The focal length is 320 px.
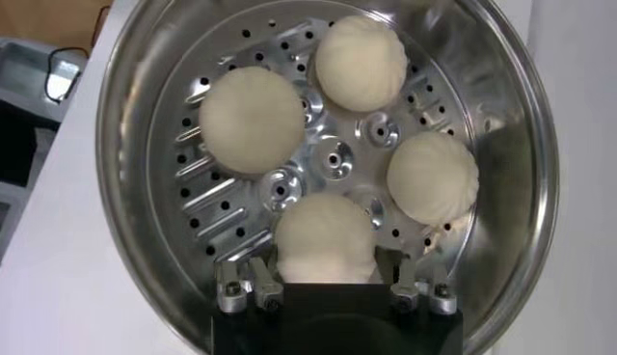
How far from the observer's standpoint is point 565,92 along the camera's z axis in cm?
44.3

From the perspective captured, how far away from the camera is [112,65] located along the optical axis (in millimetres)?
166

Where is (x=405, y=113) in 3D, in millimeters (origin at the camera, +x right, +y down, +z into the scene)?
(82, -57, 276)

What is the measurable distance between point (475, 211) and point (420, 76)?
0.420 feet

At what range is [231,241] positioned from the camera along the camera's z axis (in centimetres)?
23.4

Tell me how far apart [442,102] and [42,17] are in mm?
1365

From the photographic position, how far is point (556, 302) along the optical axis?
38.1 centimetres

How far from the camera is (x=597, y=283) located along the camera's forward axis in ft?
1.218

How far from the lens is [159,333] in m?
0.342

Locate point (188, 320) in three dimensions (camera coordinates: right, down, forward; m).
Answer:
(-0.075, 0.086, 0.191)

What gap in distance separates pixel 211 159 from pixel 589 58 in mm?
510

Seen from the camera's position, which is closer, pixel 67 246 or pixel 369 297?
pixel 369 297

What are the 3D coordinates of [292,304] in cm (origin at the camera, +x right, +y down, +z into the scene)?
(-0.9, 5.8, 14.5)

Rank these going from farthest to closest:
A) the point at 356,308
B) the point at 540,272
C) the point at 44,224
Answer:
1. the point at 44,224
2. the point at 540,272
3. the point at 356,308

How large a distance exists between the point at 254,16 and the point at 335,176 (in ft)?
0.484

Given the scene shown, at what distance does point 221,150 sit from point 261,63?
0.314ft

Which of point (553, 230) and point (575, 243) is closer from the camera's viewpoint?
point (553, 230)

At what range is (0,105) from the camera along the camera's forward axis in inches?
27.05

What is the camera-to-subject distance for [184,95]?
236 millimetres

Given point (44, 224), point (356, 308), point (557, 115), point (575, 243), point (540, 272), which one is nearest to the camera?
point (356, 308)

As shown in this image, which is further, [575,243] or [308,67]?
[575,243]

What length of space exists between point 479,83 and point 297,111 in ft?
0.529

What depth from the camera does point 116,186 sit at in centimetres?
15.9
